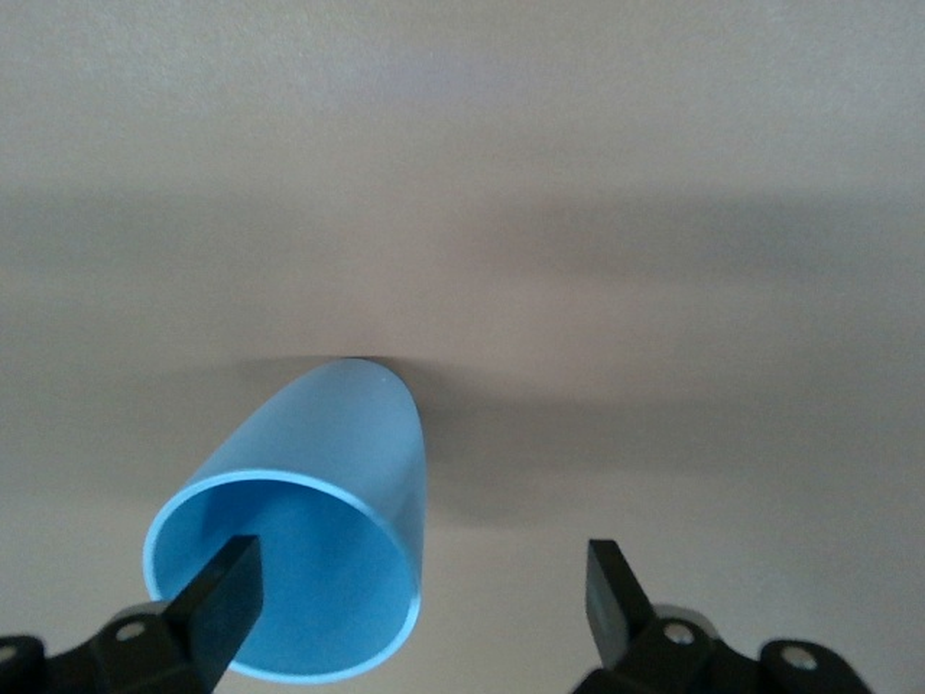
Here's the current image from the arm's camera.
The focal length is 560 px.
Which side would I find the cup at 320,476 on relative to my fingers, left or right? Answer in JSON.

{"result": "left"}

